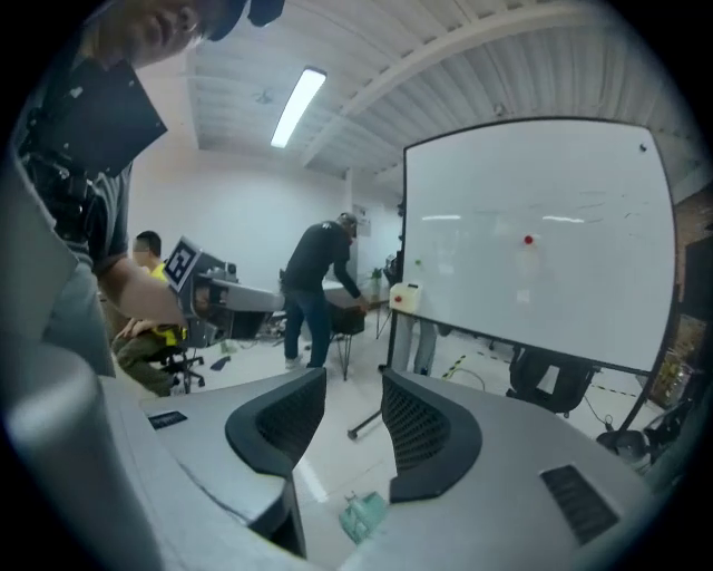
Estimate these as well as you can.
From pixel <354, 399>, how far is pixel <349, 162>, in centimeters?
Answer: Approx. 376.0 centimeters.
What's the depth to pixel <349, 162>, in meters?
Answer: Approx. 2.881 meters.
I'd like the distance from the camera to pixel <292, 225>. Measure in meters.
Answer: Approx. 2.800 meters.
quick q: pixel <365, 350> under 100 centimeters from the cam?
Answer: No.
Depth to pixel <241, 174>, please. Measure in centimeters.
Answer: Approx. 212.1 centimeters.
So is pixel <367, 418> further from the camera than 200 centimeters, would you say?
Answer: No.
